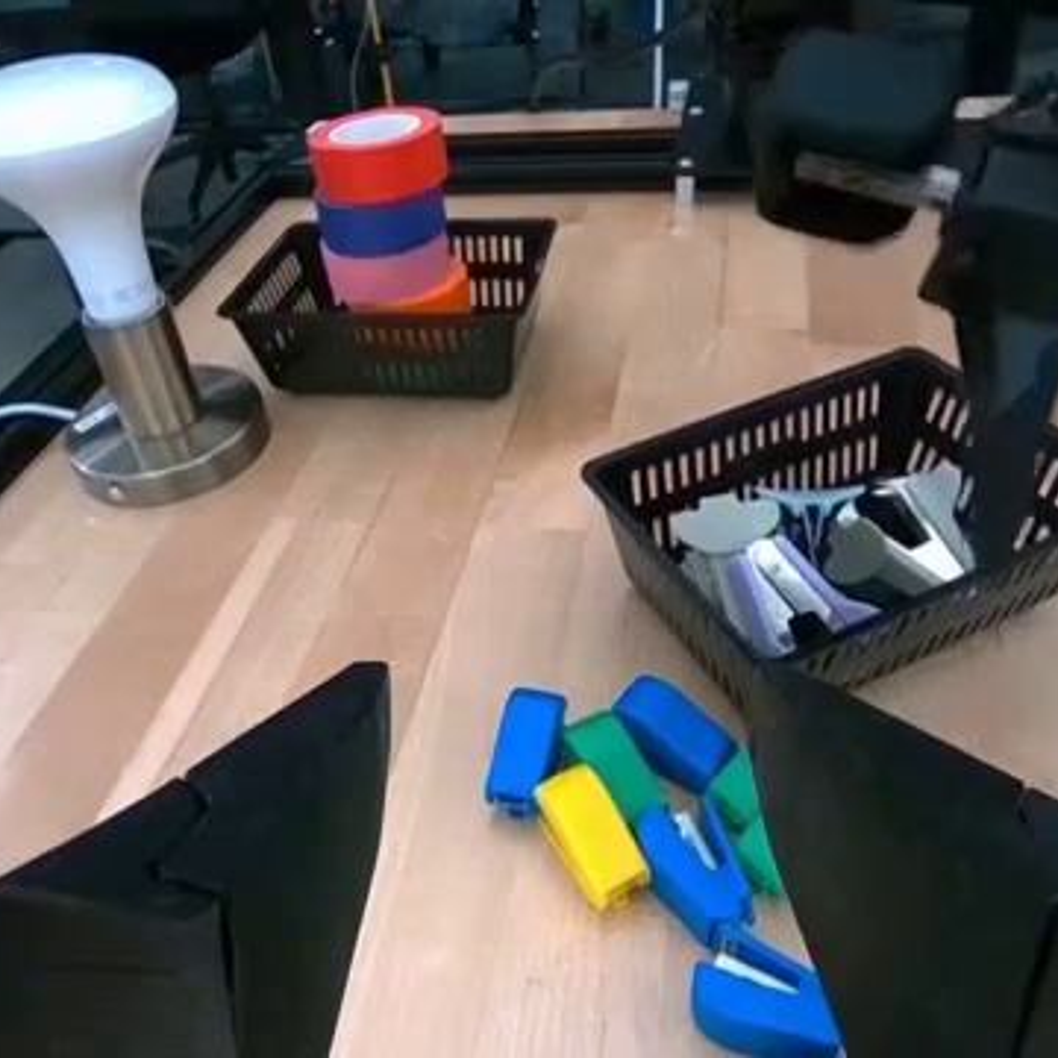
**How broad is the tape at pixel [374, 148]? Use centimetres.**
Around 6.1 centimetres, I'd say.

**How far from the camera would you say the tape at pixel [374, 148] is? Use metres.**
Its depth is about 0.428 metres.

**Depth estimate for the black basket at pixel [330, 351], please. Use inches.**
19.1 inches or so.

